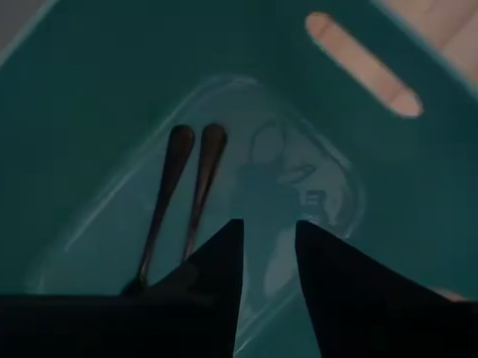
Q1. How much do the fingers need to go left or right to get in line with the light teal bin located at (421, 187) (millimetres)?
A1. 76 to the right

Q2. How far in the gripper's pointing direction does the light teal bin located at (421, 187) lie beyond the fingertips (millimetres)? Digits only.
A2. 51

